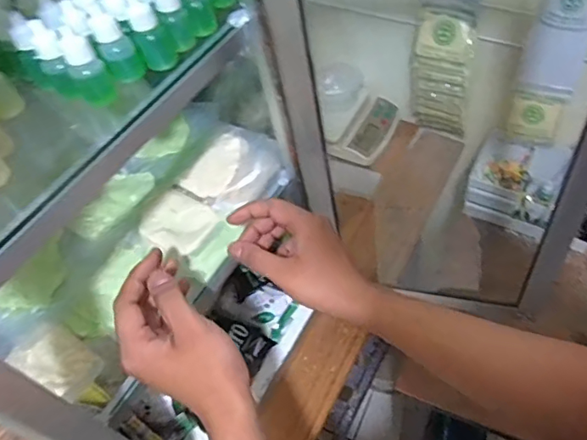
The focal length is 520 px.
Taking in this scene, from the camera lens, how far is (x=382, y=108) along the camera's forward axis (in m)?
0.980

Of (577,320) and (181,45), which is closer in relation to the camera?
(181,45)

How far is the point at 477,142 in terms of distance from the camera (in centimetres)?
92.6

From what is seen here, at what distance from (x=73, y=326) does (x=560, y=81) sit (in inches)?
28.69

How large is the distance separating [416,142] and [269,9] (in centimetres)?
61.2

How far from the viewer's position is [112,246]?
547mm

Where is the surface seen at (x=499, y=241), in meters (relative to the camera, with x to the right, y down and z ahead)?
(0.375, 0.040, 0.902)

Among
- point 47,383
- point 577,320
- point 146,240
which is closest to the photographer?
point 47,383

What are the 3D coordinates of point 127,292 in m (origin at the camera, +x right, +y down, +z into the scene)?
(-0.127, 0.056, 0.426)

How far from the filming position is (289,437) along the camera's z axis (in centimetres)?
69.4

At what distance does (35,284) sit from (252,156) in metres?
0.242

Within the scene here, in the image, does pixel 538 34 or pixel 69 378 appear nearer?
pixel 69 378

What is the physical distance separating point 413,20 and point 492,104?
0.663 ft

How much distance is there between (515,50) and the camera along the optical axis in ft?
2.538

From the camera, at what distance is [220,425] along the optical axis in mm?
395

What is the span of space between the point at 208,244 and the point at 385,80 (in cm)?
53.7

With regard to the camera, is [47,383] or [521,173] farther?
[521,173]

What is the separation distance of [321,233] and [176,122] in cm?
24.7

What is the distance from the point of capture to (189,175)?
0.582m

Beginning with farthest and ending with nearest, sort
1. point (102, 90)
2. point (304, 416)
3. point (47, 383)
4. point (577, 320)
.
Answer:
point (577, 320) > point (304, 416) > point (47, 383) > point (102, 90)

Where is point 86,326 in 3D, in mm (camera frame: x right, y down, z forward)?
(-188, 97, 508)

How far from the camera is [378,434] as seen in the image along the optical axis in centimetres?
146.7

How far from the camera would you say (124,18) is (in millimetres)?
375
